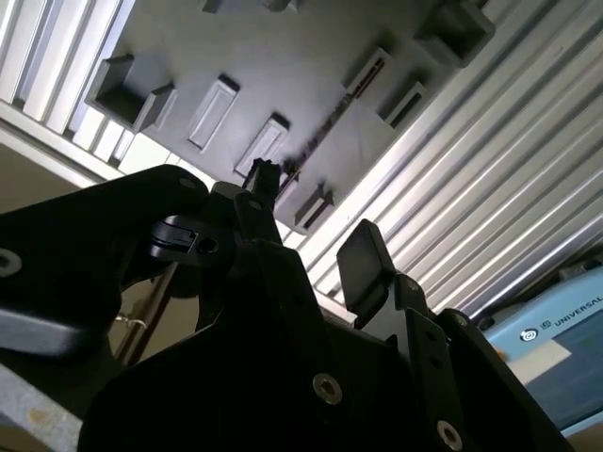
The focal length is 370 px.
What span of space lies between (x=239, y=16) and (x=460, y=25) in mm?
150

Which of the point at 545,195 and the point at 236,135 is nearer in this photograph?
the point at 236,135

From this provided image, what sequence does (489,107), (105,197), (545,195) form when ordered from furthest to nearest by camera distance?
(545,195), (489,107), (105,197)

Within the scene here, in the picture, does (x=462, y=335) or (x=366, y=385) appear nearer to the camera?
(x=366, y=385)

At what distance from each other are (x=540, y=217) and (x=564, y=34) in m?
0.152

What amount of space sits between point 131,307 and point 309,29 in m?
0.434

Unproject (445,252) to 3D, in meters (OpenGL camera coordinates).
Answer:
(0.139, -0.027, -0.358)

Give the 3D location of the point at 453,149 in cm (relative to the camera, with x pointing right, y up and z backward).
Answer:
(12.7, 6.3, -30.8)

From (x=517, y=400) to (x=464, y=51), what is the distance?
8.88 inches

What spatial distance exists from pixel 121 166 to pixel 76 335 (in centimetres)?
28.8

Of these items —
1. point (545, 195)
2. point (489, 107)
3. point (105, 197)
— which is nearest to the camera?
point (105, 197)

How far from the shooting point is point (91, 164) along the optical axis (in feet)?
1.034

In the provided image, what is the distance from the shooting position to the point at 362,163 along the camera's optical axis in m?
0.306

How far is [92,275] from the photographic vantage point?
2.67 inches

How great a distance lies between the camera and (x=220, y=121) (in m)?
0.288

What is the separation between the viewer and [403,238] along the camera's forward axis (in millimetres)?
350

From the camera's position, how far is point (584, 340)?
364 millimetres

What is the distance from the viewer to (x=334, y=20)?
0.841ft

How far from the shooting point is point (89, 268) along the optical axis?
69mm

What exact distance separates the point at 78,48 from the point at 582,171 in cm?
41.7

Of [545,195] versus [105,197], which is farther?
[545,195]

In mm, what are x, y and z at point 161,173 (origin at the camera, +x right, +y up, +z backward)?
(-38, 14, -102)

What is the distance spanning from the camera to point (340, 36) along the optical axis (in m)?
0.261
